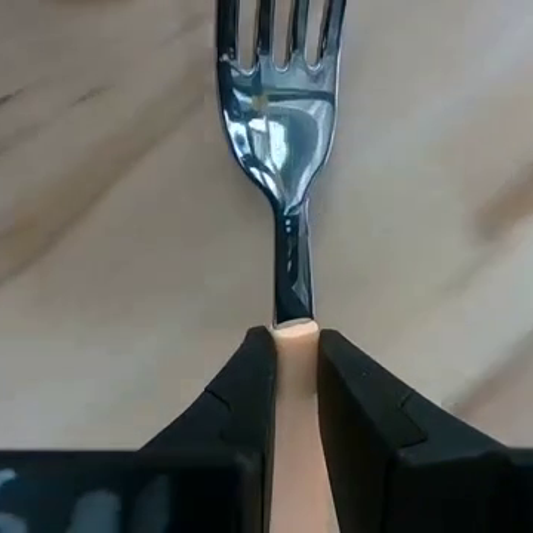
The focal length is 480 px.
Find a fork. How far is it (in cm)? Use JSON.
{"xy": [276, 96], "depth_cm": 9.8}
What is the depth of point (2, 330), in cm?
9.8
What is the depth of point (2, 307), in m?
0.097
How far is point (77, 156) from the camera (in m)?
0.091
